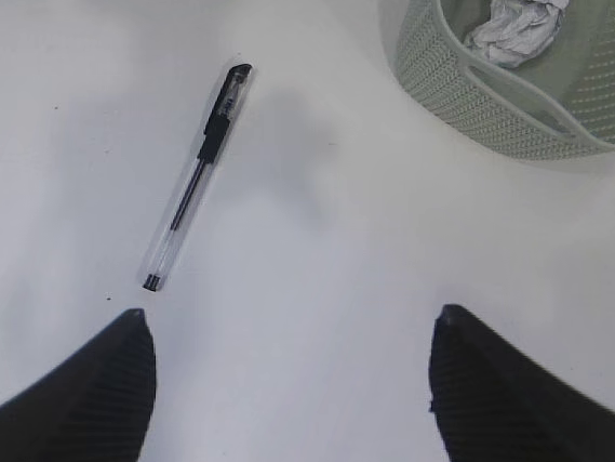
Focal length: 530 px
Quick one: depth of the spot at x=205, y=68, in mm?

329

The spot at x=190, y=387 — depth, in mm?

309

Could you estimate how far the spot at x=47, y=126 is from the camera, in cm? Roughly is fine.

30

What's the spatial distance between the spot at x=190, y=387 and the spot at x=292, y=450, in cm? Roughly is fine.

7

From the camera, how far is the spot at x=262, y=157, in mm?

332

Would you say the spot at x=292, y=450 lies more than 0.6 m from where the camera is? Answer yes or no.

No.

